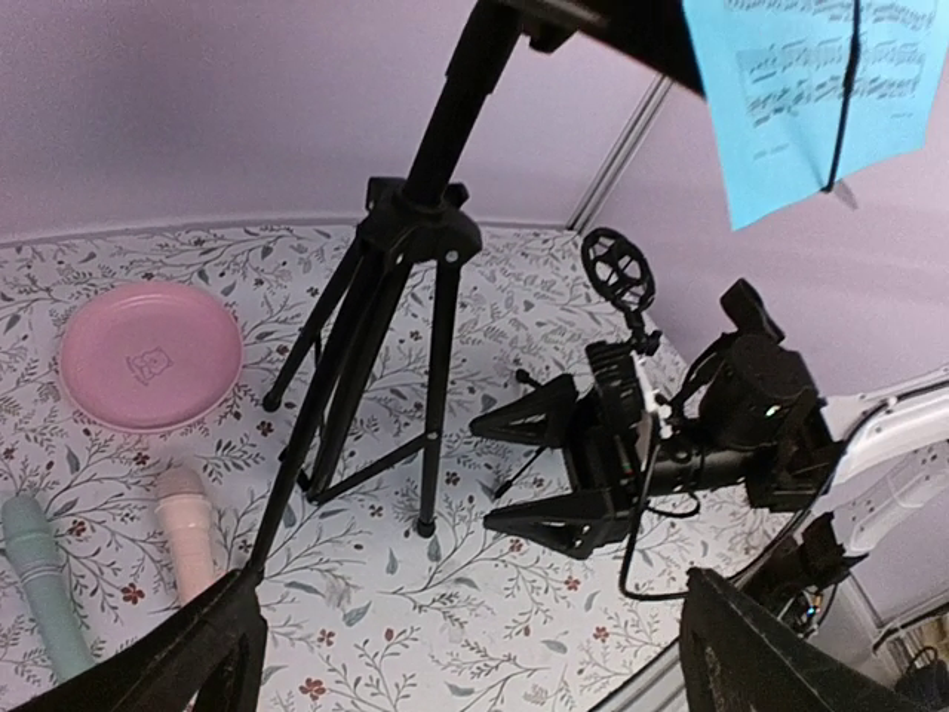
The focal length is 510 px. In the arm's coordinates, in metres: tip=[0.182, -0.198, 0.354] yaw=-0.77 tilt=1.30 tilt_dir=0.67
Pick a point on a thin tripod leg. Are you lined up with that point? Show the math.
Thin tripod leg: at (450, 273)
Spot straight below the gripper: (281, 710)
Offset right in the picture: about 0.011 m
Offset up in the picture: about 0.186 m
Picture right, in the arm's axes = (cos(yaw), sin(yaw)) = (cos(-0.77), sin(-0.77)) = (0.718, -0.696)
Picture up, in the arm's axes = (-sin(yaw), cos(yaw)) = (0.696, 0.718)
Move = offset right * picture right + offset up * picture up = 0.011 * (0.718, -0.696) + 0.186 * (0.696, 0.718) = (0.137, 0.126) m
Target = tip + move = (0.182, -0.198) + (0.137, 0.126) = (0.319, -0.072) m
Distance to move = sqrt(0.137^2 + 0.126^2) = 0.186 m
Lined up (within 0.02 m)? 0.186 >= 0.02, so no
